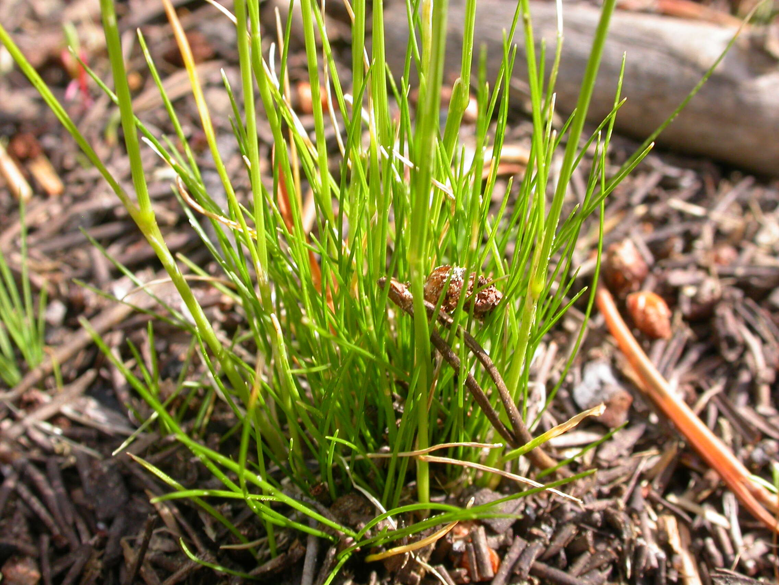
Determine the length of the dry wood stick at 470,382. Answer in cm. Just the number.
3.0
